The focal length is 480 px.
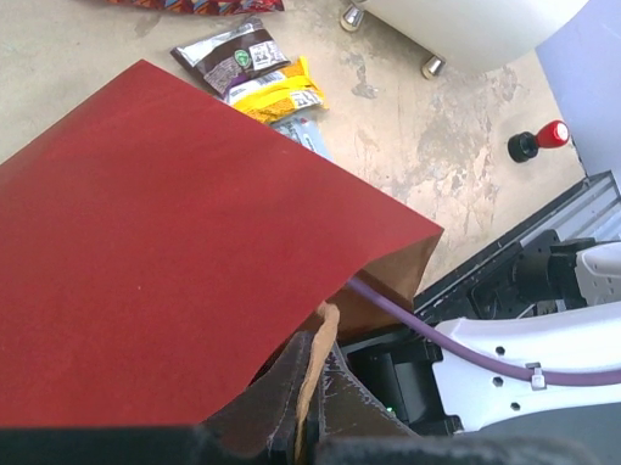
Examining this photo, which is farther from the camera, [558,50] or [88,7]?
[558,50]

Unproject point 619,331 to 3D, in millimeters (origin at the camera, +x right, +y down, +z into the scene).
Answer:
(162, 52, 234)

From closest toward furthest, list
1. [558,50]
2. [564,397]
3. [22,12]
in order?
[564,397] < [22,12] < [558,50]

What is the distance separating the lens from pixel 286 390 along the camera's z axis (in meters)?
0.09

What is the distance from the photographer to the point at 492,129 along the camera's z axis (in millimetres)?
662

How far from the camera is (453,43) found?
1.695 feet

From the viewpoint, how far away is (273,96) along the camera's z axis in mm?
482

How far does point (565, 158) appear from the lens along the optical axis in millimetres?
731

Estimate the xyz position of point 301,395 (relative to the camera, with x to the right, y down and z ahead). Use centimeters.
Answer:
(-0.2, 3.2, 9.1)

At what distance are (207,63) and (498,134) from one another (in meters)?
0.42

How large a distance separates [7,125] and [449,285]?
0.48m

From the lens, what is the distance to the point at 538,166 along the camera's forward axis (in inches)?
27.43

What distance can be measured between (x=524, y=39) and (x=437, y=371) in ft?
1.22

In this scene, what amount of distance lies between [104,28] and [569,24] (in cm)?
66.1

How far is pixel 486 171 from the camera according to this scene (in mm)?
642

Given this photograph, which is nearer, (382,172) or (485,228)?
(382,172)

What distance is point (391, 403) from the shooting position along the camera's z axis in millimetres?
293
